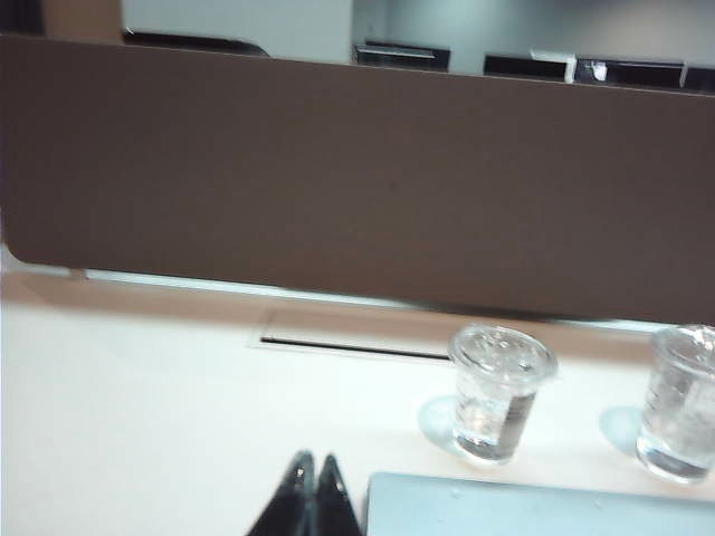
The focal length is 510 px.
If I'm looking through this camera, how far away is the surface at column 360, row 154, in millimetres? ~676 mm.
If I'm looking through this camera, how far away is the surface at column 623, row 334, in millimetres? ~759 mm.
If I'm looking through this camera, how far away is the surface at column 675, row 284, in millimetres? ~727 mm.
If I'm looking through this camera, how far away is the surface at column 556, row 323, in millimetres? ~774 mm.
